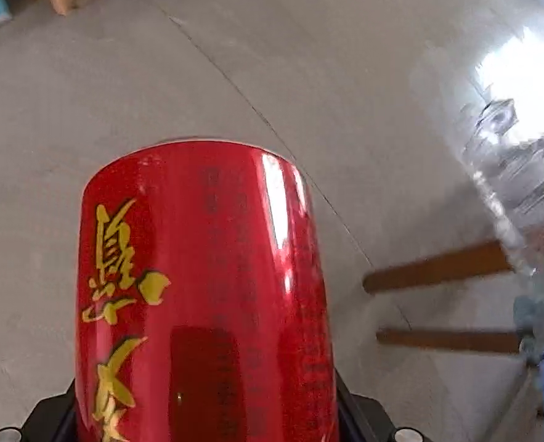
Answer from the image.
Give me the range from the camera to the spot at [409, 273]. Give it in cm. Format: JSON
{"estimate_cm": 65.7}
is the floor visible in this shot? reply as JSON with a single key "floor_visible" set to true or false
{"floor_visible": true}
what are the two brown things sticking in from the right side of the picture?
They look like wooden legs, probably from a stool or table.
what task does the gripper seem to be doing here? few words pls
holding or moving a red can
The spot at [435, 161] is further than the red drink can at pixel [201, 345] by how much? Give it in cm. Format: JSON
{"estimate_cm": 89.1}
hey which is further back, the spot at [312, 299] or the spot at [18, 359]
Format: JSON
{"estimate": "spot at [18, 359]"}
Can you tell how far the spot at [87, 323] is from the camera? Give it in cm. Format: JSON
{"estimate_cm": 7.8}
